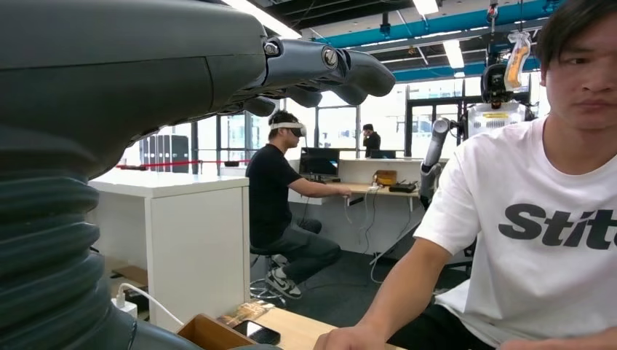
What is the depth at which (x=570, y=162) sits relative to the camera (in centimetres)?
56.7

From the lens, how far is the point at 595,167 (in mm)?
554

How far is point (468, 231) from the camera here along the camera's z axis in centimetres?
63.4

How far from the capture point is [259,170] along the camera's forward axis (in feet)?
5.98
